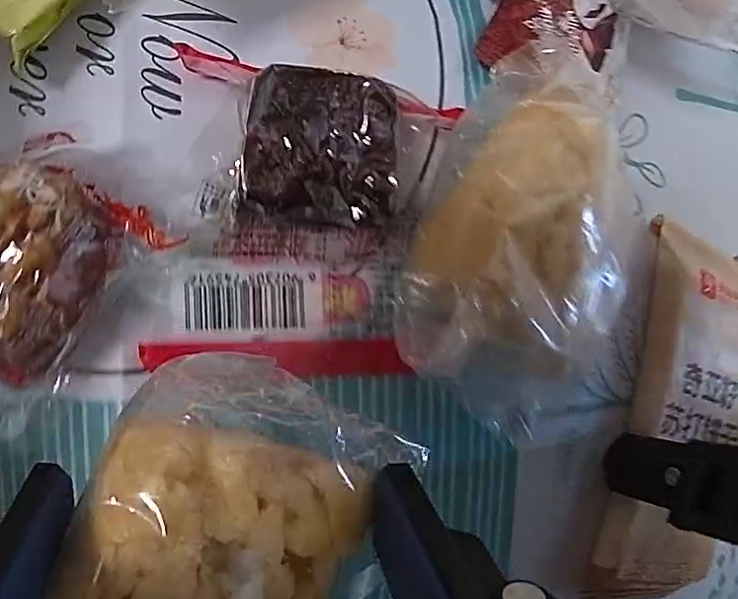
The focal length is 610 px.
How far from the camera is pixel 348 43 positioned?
0.542 feet

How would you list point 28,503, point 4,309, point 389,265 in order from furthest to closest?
1. point 389,265
2. point 4,309
3. point 28,503

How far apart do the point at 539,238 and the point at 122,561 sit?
103 mm

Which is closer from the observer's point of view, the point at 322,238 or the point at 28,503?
the point at 28,503

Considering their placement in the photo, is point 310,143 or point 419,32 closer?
point 310,143

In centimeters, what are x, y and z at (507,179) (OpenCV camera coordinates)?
(3.0, -2.5, 12.7)

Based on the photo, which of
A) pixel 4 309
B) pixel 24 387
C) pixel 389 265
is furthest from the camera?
pixel 389 265

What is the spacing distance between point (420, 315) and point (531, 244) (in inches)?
1.14

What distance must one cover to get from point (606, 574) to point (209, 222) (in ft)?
0.563

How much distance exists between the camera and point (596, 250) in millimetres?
138

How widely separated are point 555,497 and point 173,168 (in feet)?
0.486

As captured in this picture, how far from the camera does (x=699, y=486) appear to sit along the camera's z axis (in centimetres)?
14.7

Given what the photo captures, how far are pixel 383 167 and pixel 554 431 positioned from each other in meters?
0.095

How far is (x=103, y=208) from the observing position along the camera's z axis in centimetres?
12.7

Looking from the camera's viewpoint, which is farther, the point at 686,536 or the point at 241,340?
the point at 686,536

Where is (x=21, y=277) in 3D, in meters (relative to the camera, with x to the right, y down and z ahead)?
(-0.071, -0.005, 0.111)

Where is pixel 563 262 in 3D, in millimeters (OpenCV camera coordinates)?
(44, -8, 132)

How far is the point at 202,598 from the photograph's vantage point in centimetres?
8.5

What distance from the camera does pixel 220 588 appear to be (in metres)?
0.086

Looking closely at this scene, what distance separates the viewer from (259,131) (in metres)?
0.140

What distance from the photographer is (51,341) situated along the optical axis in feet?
0.400

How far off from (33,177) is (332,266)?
0.257ft

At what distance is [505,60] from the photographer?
15.2 cm
